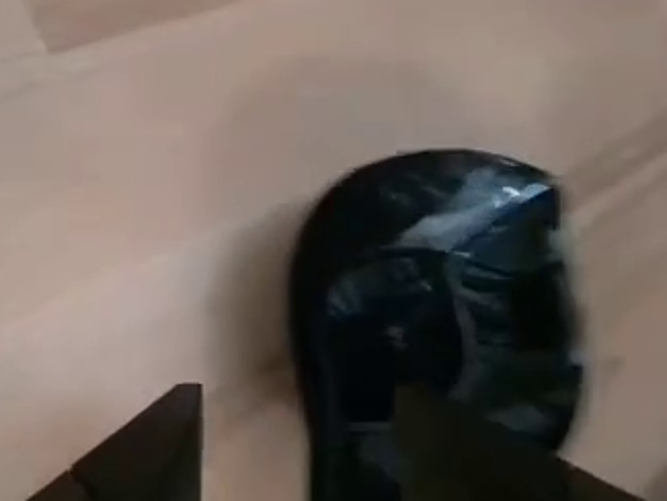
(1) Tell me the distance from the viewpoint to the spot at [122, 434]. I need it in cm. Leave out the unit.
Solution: 8.0
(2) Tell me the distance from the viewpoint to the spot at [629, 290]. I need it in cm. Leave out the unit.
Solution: 23.7
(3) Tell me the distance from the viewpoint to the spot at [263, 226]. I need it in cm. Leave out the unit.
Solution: 16.5
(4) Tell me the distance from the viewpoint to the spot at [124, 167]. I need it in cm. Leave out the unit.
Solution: 14.8
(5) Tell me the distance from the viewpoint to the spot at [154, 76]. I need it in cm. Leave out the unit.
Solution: 15.7
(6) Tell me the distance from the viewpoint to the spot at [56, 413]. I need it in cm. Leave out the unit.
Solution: 12.9
